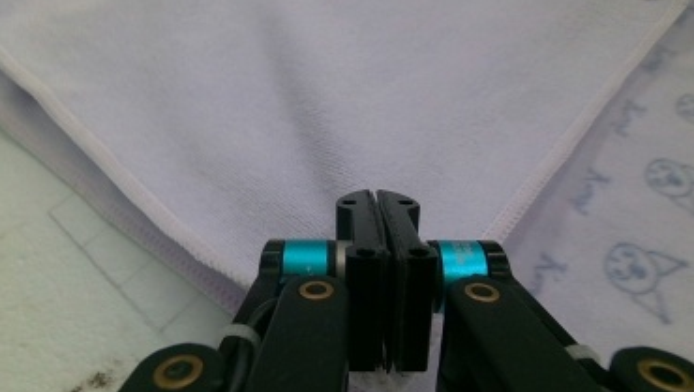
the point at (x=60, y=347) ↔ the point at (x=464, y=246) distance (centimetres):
12.8
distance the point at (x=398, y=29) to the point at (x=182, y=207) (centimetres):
14.2
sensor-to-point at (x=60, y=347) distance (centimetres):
12.5
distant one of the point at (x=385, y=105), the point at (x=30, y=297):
point at (x=385, y=105)
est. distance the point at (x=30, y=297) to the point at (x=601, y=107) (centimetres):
24.7
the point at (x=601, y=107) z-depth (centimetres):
19.5
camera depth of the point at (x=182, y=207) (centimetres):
15.0
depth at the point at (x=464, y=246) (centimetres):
8.7
